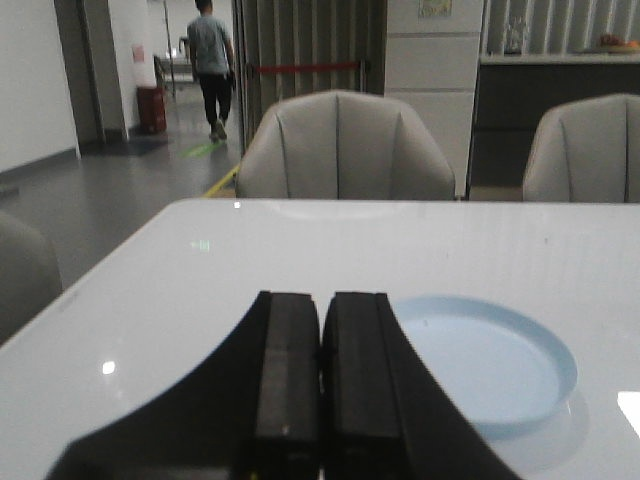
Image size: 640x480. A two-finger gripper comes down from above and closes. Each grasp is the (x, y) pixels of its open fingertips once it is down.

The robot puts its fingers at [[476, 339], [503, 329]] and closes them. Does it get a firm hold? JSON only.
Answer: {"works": false, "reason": "misses"}

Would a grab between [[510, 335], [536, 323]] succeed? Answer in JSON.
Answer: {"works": true}

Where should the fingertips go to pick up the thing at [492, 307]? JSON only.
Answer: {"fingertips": [[521, 347], [554, 328]]}

